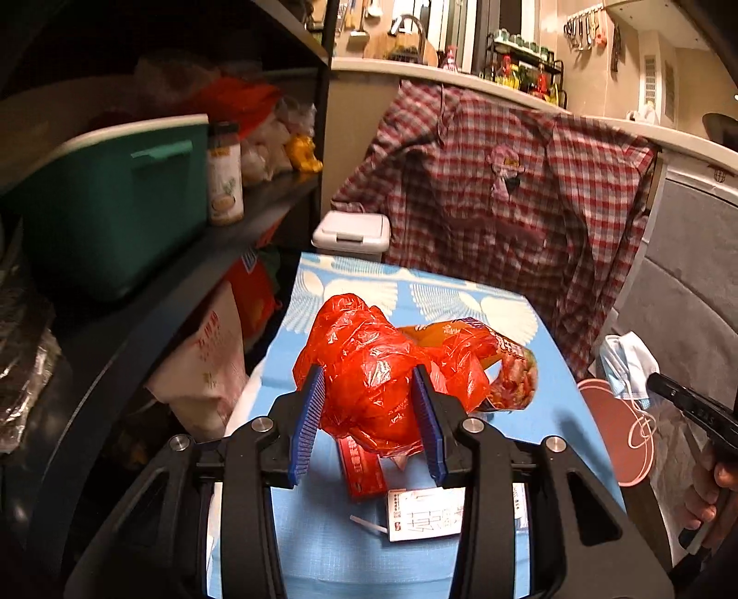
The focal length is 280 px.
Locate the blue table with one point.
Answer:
[323,544]

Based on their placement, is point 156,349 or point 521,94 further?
point 521,94

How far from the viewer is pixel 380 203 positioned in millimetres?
815

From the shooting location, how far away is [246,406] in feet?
0.951

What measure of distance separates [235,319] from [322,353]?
42.1 cm

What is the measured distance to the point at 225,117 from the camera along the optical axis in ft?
1.080

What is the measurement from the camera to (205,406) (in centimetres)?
35.2

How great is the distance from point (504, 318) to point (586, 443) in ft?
0.935

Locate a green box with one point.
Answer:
(116,203)

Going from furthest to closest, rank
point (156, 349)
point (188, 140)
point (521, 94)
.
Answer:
1. point (521, 94)
2. point (188, 140)
3. point (156, 349)

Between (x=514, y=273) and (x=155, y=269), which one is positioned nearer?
(x=155, y=269)

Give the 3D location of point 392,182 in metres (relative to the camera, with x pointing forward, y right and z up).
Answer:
(0.772, 0.067, 0.341)

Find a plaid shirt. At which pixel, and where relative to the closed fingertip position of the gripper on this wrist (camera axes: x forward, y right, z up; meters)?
(498, 194), offset (0.545, 0.350, 0.323)

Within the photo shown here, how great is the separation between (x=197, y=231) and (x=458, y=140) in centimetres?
68.4

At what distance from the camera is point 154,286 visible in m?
0.223

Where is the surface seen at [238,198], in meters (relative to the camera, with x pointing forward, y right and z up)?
(0.363, -0.191, 0.149)

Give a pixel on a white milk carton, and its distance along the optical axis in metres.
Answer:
(429,516), 0.177 metres

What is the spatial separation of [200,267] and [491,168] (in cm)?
72.4

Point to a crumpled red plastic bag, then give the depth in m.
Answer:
(369, 369), 0.113 m

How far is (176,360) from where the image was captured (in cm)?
30.4

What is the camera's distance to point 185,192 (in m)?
0.260

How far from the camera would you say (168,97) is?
25.8 cm

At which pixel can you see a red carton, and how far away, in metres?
(360, 475), 0.223 metres
